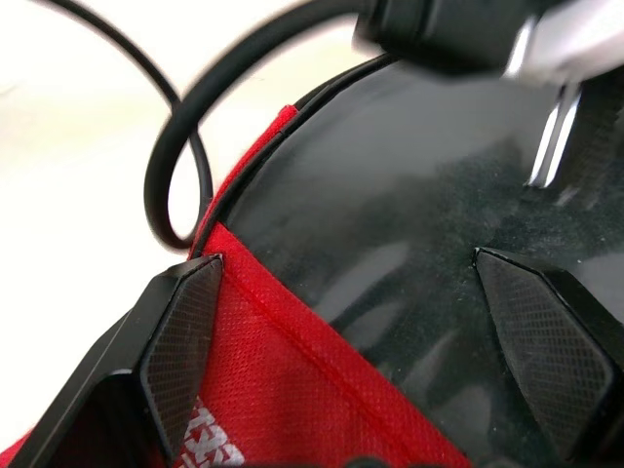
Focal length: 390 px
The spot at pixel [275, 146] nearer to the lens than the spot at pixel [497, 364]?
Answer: No
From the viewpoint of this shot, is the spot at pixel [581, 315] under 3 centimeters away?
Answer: No
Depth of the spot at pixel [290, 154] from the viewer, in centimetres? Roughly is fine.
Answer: That's 12 centimeters.
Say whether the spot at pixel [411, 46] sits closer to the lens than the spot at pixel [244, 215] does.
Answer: Yes
